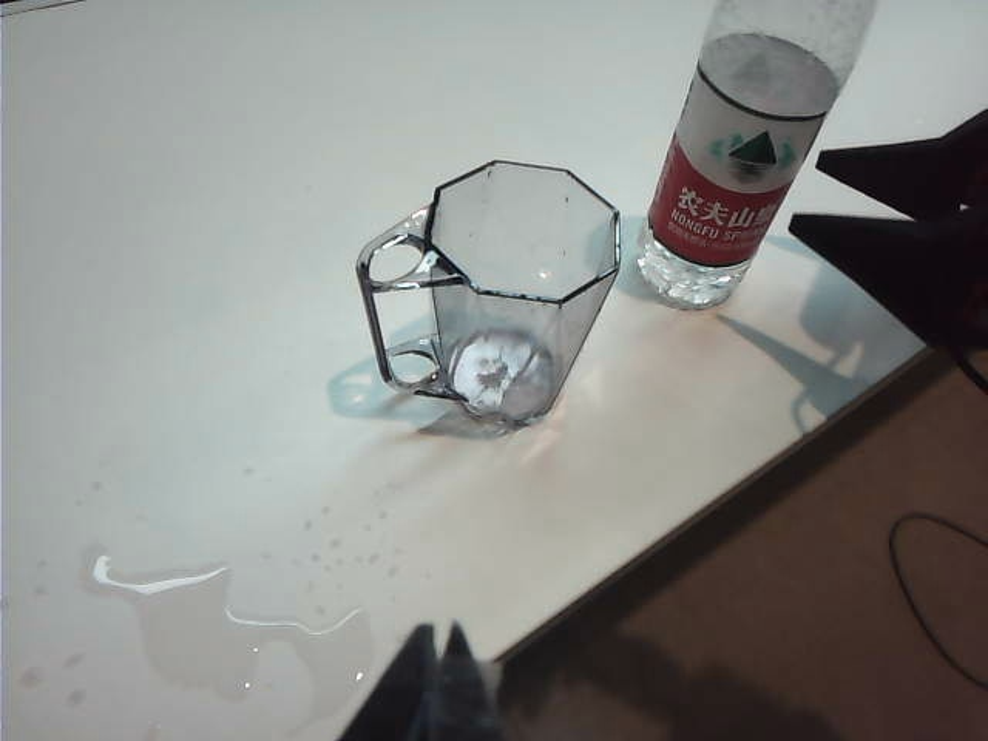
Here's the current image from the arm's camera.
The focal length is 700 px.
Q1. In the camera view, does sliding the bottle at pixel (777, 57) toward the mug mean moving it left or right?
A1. left

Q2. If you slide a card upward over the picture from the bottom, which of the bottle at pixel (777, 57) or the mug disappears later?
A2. the bottle

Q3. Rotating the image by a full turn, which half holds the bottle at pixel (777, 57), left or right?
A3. right

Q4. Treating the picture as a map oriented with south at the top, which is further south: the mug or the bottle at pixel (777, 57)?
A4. the bottle

